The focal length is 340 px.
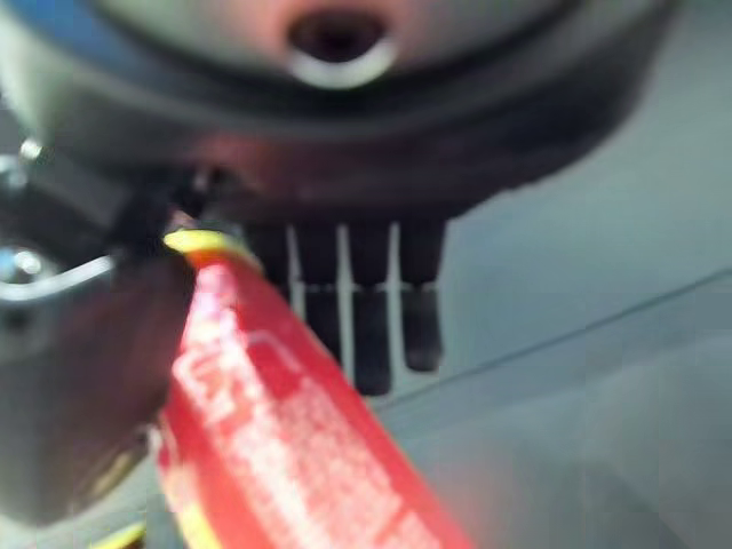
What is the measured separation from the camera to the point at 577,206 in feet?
0.952

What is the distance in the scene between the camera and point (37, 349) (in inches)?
2.15

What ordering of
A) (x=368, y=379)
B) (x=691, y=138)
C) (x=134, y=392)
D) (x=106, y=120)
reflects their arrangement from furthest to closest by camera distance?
1. (x=691, y=138)
2. (x=368, y=379)
3. (x=134, y=392)
4. (x=106, y=120)

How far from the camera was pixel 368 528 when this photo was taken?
74mm

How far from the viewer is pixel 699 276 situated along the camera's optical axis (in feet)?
0.820

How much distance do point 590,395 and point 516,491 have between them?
109mm

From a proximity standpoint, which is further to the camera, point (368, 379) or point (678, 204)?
point (678, 204)

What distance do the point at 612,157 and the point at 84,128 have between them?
0.342 meters

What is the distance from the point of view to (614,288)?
275 mm

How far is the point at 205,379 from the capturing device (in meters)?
0.085

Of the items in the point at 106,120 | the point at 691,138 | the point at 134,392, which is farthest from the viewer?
the point at 691,138

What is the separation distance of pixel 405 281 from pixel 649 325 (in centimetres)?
25.3

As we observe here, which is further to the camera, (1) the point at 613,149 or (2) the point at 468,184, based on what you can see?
(1) the point at 613,149

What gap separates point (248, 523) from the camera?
0.076 metres

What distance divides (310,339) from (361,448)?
0.032 meters

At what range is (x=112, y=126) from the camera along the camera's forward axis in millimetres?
51

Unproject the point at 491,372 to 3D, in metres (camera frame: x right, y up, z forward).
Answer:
(0.117, -0.080, 0.320)

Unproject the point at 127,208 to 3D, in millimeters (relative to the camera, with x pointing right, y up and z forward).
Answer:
(-41, 14, 60)

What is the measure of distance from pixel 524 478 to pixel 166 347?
1.091ft

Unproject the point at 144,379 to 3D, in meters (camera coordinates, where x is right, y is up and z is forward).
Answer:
(-0.048, -0.020, 0.075)

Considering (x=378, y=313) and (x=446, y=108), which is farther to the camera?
(x=378, y=313)

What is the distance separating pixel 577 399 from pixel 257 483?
0.295 meters

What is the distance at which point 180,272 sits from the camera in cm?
7.0
